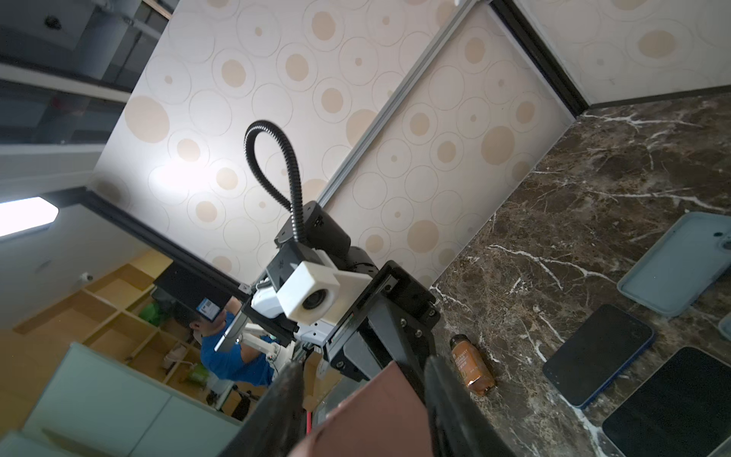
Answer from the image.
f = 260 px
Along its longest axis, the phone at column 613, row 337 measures 5.7 inches.
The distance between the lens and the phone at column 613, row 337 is 14.6 inches.
